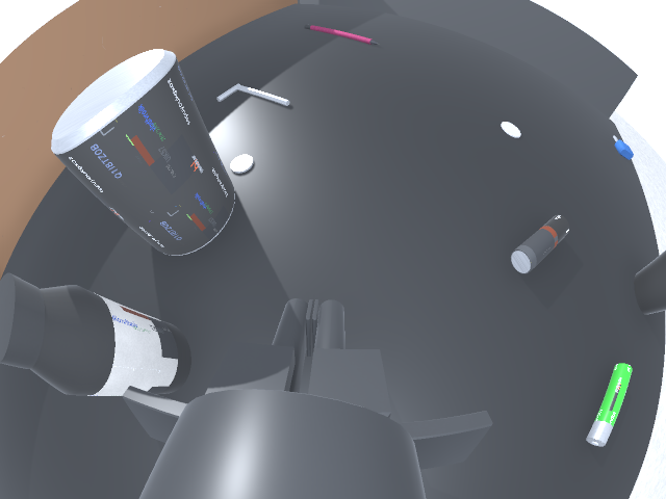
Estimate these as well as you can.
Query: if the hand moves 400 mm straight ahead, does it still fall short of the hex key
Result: No
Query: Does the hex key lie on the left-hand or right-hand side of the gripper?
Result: Left
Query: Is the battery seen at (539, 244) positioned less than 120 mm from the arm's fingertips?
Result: No
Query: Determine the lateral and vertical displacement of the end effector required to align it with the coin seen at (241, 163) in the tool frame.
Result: Left 62 mm; up 76 mm
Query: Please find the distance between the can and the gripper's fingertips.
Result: 109 mm
